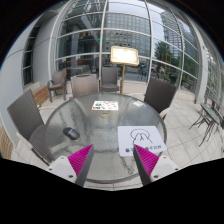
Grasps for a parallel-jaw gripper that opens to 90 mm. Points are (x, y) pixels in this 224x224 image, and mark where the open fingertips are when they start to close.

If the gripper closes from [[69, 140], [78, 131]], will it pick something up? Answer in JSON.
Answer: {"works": true}

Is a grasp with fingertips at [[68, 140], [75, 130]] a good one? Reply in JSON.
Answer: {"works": true}

